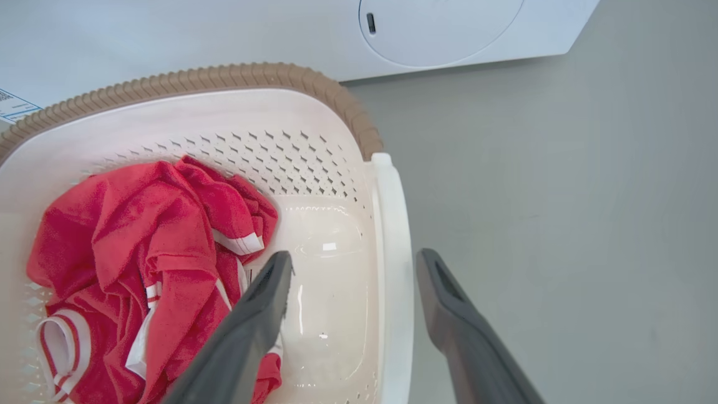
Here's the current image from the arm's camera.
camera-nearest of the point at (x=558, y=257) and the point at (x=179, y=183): The point at (x=179, y=183).
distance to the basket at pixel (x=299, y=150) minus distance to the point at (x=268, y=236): -1.9 inches.
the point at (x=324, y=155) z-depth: 7.9 inches.
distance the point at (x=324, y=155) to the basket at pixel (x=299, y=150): 0.7 inches.
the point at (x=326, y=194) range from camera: 9.5 inches.
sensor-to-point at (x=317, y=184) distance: 9.2 inches.
